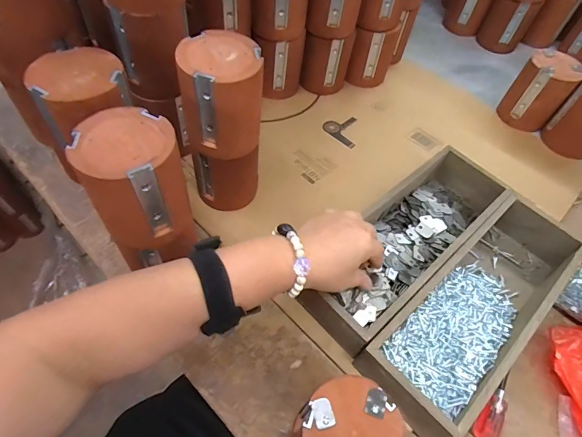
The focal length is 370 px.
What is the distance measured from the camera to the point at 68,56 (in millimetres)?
318

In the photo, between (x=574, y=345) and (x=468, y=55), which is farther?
(x=468, y=55)

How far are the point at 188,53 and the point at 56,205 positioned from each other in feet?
0.903

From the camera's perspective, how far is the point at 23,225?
931 millimetres

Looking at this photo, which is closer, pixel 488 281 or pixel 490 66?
pixel 488 281

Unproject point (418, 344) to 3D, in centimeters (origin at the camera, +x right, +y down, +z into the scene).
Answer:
(12.2, 12.1, 35.4)

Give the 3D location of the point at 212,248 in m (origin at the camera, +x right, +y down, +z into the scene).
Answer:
(-0.065, 0.025, 0.307)

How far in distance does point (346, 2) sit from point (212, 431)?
22.78 inches

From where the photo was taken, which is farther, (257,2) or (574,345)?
(257,2)

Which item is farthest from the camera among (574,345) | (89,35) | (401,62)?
(401,62)

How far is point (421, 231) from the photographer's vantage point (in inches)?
17.51

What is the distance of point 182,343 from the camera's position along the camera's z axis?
0.281 m

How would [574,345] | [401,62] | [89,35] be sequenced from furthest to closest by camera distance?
[401,62] > [89,35] > [574,345]

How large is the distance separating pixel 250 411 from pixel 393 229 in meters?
0.253

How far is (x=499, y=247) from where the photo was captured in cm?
46.7

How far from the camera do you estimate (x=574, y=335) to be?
39.6 cm

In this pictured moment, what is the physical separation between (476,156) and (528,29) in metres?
0.335

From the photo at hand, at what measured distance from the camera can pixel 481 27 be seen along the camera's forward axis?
2.347 feet

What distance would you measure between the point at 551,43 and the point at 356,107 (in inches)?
18.26

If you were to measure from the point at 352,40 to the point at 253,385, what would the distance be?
19.46 inches

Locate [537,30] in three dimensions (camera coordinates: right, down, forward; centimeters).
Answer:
(47.2, -36.0, 70.7)

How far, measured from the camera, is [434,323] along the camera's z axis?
36.9 centimetres

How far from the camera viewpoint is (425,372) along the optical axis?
0.340 metres
